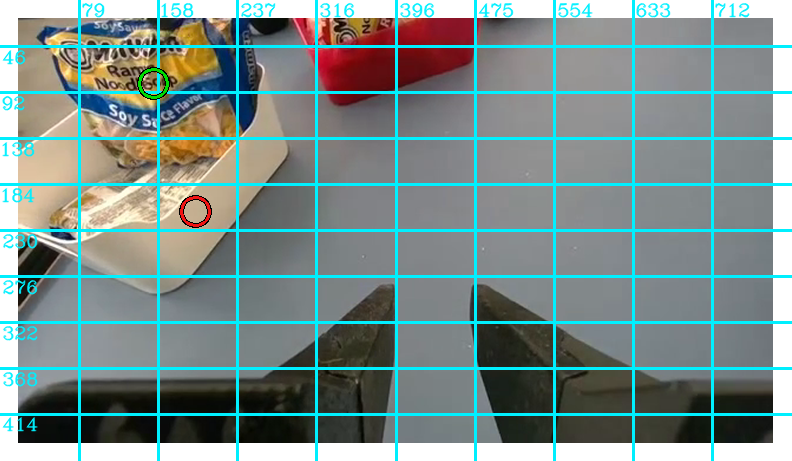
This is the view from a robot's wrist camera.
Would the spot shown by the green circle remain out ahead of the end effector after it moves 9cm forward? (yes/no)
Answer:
yes
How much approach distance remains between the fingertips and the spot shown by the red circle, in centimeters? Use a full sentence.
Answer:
Moving straight along its axis, the tool tip reaches the level of the spot shown by the red circle after 16.8cm.
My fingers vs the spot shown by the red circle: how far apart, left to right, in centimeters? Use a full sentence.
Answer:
The off-center distance of the spot shown by the red circle from the gripper centerline is 15.8cm left.
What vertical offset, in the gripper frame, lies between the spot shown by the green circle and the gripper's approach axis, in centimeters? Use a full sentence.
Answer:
The TCP, moving up or down in the tool frame to center on the spot shown by the green circle, needs to go 6.4cm up.
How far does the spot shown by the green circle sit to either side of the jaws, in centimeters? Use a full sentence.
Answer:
The left/right gap between the gripper fingers and the spot shown by the green circle measures 18.3cm left.
